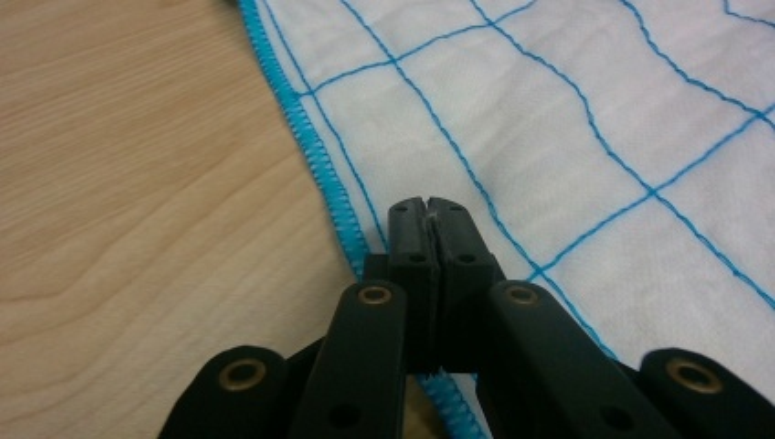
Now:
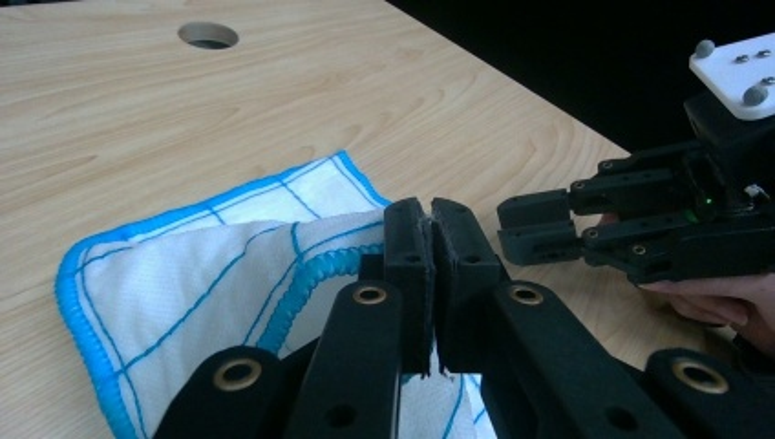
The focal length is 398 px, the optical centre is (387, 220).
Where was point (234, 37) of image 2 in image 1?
out of view
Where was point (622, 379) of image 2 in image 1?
on the gripper
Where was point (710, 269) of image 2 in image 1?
out of view
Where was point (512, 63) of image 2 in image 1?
out of view
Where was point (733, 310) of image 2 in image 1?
out of view
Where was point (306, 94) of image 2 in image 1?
out of view
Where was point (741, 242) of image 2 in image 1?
out of view
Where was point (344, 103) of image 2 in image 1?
out of view
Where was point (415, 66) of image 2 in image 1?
out of view
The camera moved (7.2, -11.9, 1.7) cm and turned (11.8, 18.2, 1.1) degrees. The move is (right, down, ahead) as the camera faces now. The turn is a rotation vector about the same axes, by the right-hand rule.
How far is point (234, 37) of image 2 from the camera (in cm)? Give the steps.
Same point in image 1: out of view, so can't triangulate
Depth by eye ≈ 36.7 cm
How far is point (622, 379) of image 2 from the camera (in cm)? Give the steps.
Same point in image 1: it moves with the camera, so can't triangulate
Depth by eye ≈ 5.2 cm
